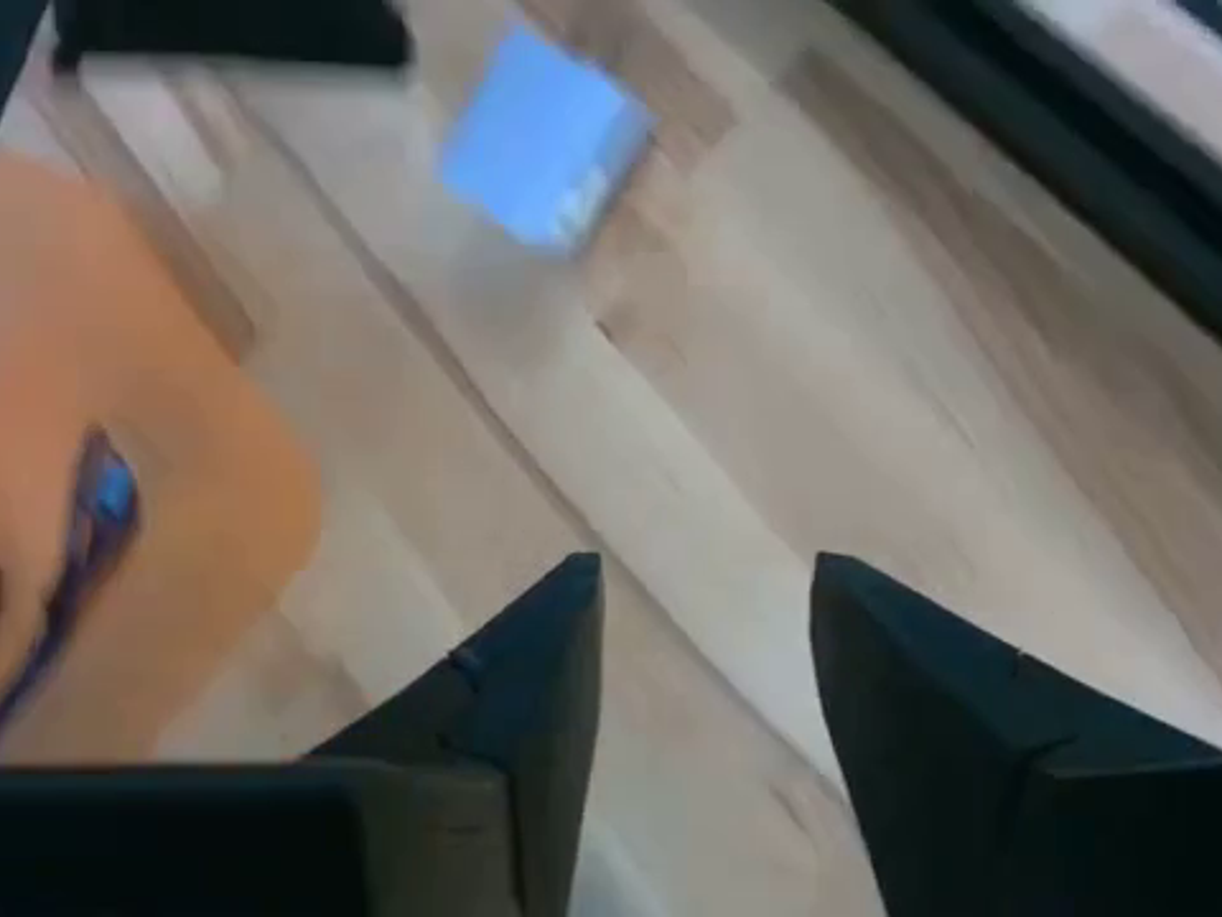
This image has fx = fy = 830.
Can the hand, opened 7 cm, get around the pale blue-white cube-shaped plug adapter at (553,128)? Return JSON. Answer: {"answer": true}
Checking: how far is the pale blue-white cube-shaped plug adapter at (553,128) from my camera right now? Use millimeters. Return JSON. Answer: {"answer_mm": 205}
